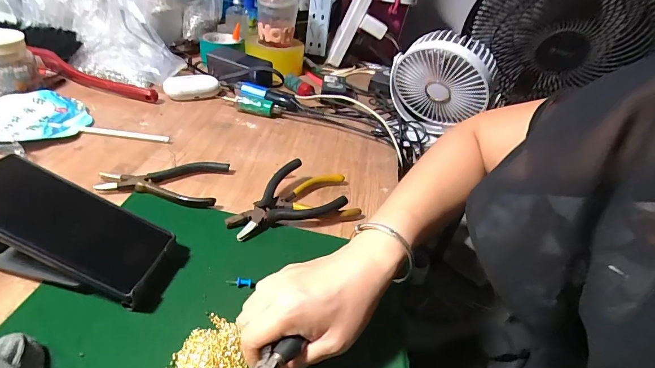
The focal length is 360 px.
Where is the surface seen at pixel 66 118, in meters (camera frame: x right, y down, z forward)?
(-0.380, -0.096, 0.494)

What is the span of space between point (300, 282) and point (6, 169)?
0.276 meters

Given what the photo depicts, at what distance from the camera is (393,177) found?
0.505m

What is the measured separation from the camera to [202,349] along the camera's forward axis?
25.9cm

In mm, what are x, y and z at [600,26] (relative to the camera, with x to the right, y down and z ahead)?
(521, -302, 743)

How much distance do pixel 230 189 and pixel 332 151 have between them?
17.3 cm

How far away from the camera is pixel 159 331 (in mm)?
268

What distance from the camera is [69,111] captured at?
0.503 m

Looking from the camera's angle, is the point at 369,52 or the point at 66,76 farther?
the point at 369,52

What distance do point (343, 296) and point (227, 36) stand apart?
27.02 inches

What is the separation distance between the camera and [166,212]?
1.225 ft

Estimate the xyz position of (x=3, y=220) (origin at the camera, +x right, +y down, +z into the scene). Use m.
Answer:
(-0.254, 0.028, 0.259)

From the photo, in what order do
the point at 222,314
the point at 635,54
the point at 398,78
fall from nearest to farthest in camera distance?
1. the point at 222,314
2. the point at 398,78
3. the point at 635,54

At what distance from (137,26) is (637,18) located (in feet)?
2.959

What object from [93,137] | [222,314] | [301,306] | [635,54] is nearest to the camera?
[301,306]

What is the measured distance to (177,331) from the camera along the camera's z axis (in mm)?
270

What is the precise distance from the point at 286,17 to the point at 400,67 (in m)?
0.275

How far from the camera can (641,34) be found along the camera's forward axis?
722 mm

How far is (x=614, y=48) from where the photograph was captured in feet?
2.433

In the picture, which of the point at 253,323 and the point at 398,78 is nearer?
the point at 253,323

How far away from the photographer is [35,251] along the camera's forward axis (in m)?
0.257

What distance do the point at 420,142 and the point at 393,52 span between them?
16.99 inches

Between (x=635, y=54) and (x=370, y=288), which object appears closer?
(x=370, y=288)
